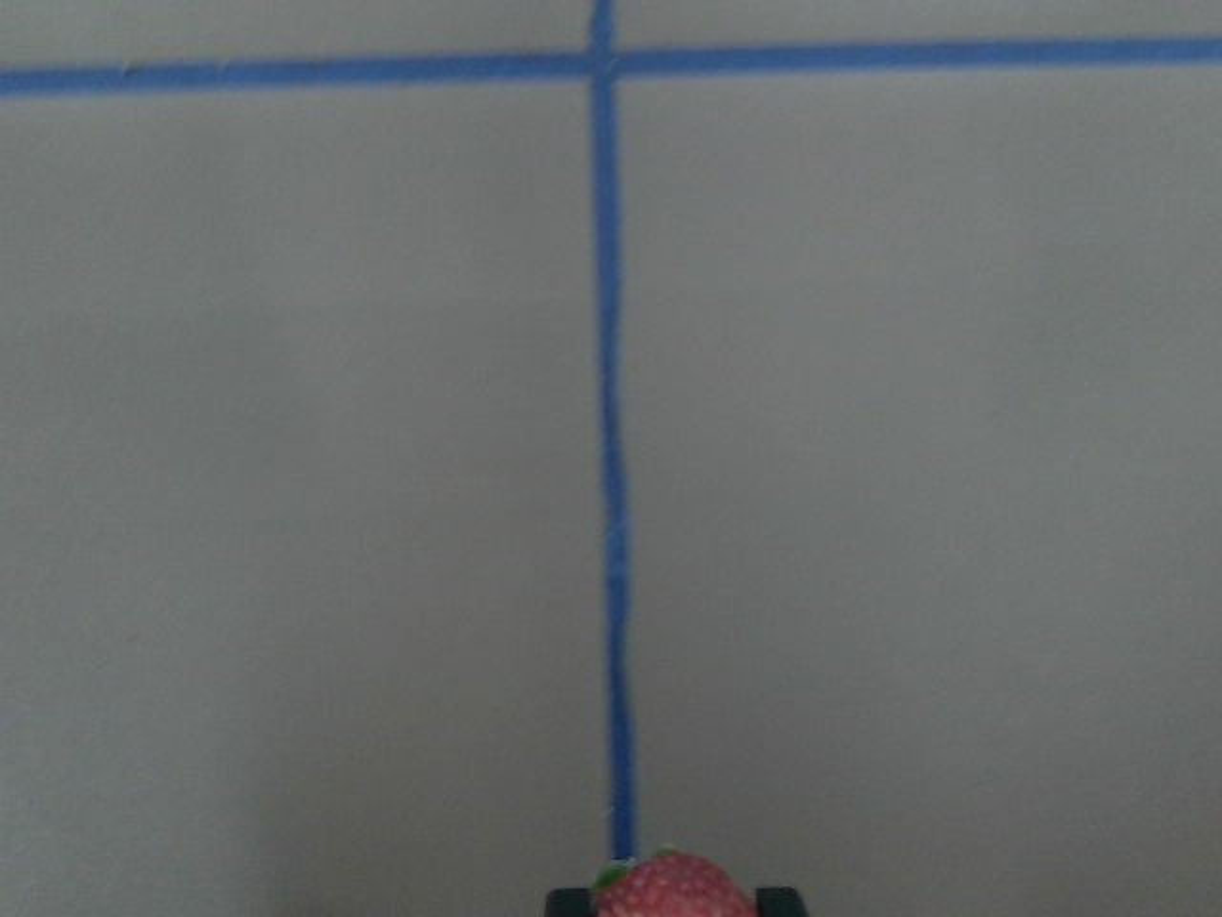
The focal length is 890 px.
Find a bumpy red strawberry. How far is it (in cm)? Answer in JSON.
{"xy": [676, 883], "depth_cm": 14.9}
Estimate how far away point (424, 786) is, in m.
0.317
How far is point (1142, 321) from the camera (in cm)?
32.2
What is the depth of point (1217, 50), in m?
0.315
